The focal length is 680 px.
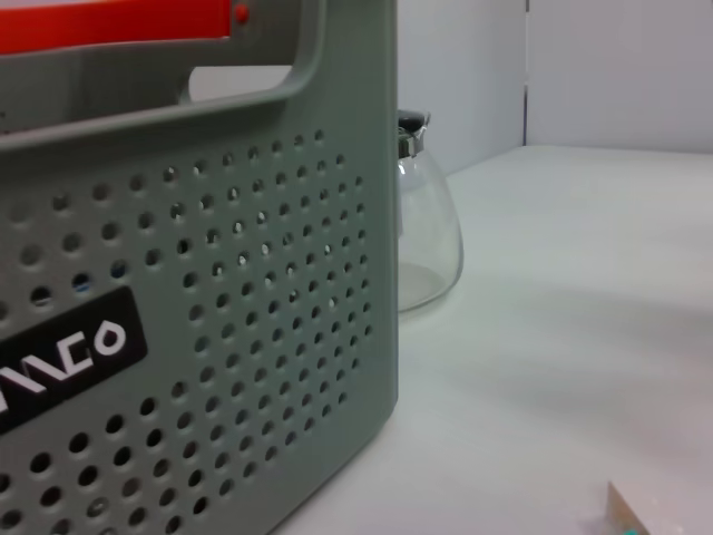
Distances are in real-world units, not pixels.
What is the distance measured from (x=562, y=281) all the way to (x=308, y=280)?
279 millimetres

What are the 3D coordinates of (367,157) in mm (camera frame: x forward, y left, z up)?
(253, -7, 43)

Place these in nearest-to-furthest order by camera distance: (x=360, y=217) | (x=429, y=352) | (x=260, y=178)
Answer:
(x=260, y=178) → (x=360, y=217) → (x=429, y=352)

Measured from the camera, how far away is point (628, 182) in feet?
2.284

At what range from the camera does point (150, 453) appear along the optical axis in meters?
0.194

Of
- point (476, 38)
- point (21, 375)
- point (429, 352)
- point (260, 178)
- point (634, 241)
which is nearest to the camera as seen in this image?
point (21, 375)

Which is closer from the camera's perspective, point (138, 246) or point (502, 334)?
point (138, 246)

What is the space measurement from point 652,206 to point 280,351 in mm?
488

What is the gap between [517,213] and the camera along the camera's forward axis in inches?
24.61

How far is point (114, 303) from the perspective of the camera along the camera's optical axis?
0.177 m

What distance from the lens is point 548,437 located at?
300 millimetres

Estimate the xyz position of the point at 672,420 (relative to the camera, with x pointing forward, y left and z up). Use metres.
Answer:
(0.306, -0.144, -0.066)

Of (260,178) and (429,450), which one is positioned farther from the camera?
(429,450)

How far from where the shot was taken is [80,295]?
16.9 cm

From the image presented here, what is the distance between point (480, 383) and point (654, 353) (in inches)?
3.82

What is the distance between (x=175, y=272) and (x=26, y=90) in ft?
0.866

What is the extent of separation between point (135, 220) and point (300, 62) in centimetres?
7.4

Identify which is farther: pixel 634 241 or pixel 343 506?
pixel 634 241

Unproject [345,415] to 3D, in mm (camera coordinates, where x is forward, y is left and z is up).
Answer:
(271, 1, -57)

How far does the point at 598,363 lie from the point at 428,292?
0.405 ft

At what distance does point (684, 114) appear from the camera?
793 millimetres

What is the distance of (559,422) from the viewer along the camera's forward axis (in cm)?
31.0

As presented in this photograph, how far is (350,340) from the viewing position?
0.264 metres
